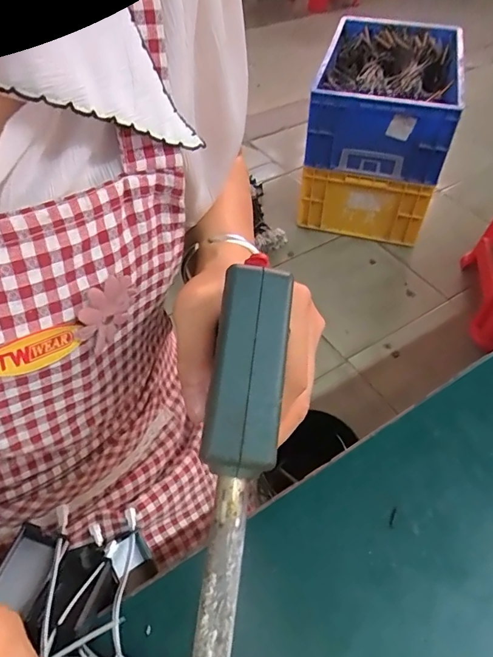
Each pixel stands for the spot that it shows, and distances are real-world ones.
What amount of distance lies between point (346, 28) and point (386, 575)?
5.163ft

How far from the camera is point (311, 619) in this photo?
0.249 m

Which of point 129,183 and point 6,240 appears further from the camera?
point 129,183

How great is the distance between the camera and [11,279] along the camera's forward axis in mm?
182

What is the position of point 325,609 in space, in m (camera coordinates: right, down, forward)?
(0.044, 0.155, 0.252)

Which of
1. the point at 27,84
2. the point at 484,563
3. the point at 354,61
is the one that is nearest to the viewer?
the point at 27,84

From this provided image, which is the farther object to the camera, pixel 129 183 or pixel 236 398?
pixel 129 183

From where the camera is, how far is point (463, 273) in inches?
52.02

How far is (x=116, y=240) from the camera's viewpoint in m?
0.210

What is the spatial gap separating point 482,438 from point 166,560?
0.249 metres

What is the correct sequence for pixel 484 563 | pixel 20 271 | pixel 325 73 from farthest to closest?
pixel 325 73 > pixel 484 563 > pixel 20 271

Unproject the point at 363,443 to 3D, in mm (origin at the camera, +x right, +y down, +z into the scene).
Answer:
(79, 77, 307)

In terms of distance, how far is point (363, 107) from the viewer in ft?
3.798

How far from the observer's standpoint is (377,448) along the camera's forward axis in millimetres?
305

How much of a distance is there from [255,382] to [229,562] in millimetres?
62

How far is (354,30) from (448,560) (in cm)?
159.0

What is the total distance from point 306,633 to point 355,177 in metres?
1.255

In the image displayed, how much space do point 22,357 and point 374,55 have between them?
149.5 cm

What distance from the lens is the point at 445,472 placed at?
0.295m

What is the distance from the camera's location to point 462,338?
51.15 inches

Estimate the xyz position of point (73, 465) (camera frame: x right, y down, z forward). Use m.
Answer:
(-0.120, 0.095, 0.317)

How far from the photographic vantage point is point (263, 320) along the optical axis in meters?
0.175

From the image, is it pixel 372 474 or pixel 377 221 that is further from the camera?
pixel 377 221
